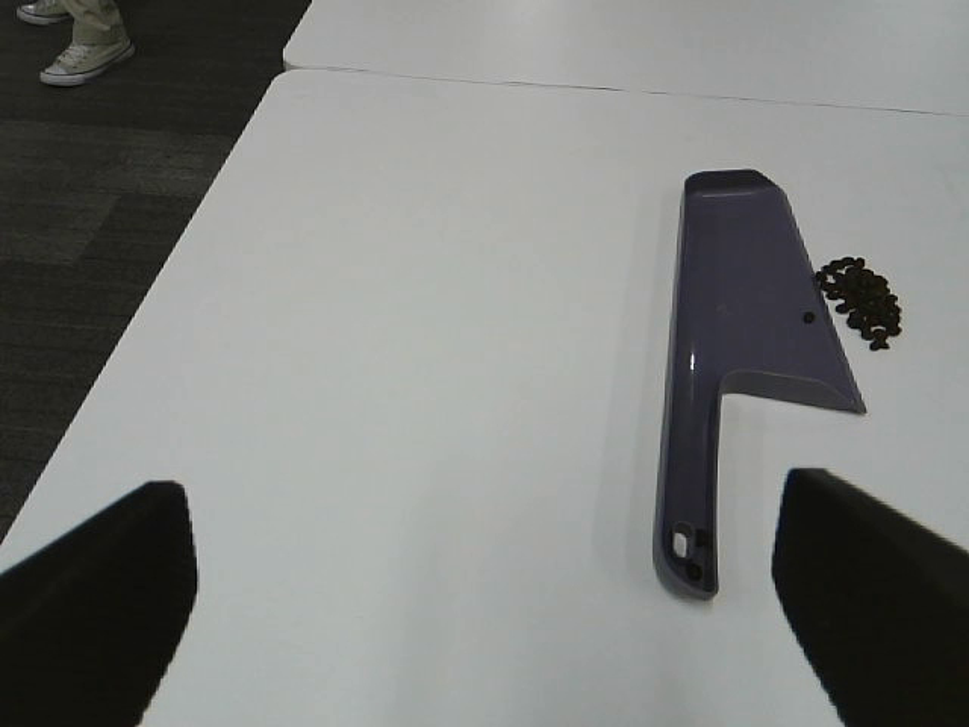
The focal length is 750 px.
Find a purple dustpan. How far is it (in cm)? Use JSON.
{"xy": [741, 290], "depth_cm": 52.1}
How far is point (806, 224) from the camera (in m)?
0.58
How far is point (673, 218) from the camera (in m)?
0.57
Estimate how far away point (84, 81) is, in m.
2.00
